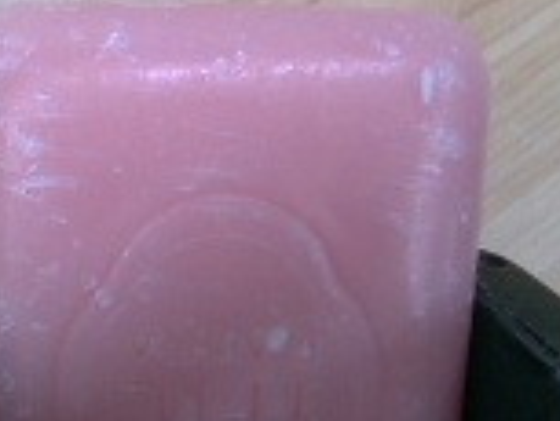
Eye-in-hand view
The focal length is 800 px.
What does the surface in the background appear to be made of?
It appears to be made of wood or a wood-effect material.
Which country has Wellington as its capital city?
Wellington is the capital city of New Zealand.
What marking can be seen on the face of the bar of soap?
A raised or impressed curved outline, resembling a rounded arch, is visible on its face.
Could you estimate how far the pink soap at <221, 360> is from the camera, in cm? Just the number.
7.1
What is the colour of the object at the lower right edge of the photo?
The object at the lower right edge is black or very dark.
